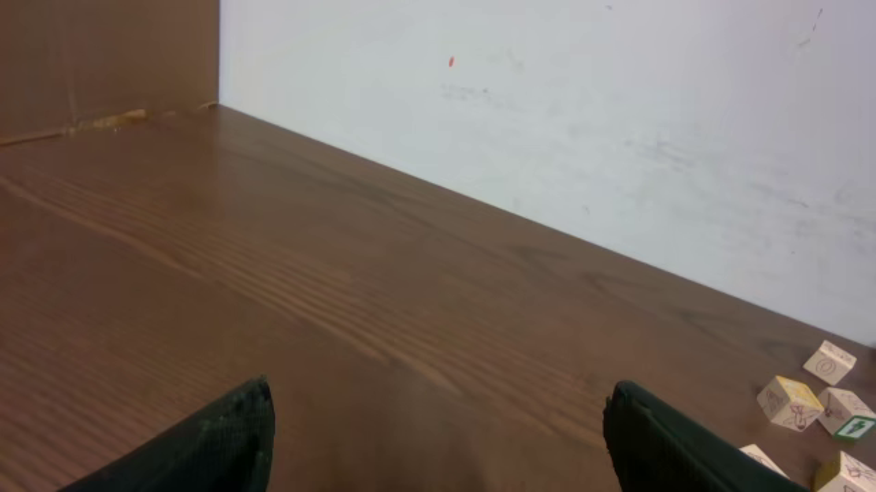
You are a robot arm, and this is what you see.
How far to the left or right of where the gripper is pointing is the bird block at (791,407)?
right by 30.0 cm

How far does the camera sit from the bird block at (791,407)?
37.6 cm

